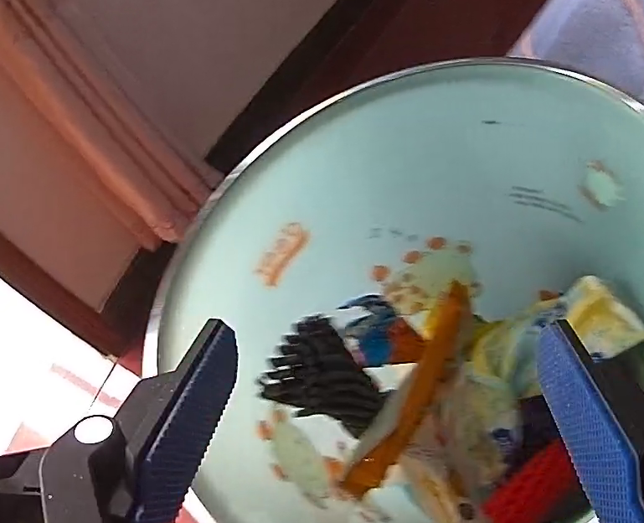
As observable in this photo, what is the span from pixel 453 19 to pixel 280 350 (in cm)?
135.8

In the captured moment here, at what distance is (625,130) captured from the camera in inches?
7.04

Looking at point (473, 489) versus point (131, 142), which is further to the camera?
point (131, 142)

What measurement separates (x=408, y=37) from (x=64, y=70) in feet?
3.204

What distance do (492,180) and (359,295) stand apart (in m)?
0.108

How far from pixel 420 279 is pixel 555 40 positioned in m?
0.179

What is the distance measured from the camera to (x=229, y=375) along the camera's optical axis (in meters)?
0.112

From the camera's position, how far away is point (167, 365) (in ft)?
0.654

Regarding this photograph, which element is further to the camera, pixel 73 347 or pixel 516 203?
pixel 73 347

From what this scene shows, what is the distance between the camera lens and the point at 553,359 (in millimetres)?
101

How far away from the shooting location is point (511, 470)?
0.250m

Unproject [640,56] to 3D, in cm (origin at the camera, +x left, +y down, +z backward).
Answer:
(-15.3, -9.7, -20.1)

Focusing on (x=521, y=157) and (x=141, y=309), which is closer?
(x=521, y=157)

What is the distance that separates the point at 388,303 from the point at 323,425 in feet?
0.273

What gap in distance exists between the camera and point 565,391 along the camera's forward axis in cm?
9.3

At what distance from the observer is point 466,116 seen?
0.241 meters

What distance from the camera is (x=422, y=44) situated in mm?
1324

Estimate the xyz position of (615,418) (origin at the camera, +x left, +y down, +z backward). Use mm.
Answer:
(-47, 28, -73)

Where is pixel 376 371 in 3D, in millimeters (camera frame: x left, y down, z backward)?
(-32, 68, -310)

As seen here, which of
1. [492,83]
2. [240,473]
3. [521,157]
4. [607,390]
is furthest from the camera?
[521,157]

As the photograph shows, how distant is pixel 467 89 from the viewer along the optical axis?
228 mm

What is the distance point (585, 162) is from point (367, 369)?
169 mm

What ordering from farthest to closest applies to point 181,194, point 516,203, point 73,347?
point 73,347 > point 181,194 > point 516,203
